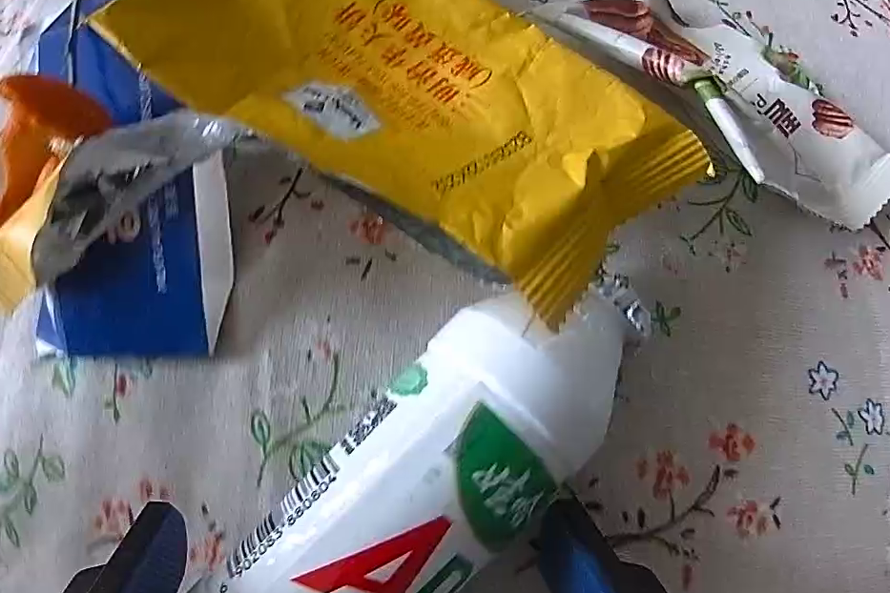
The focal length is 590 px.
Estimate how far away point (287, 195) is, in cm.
15.1
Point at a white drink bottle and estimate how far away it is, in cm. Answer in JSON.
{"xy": [474, 437], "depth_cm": 9.1}
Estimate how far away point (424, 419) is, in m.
0.09
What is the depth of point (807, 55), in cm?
13.1
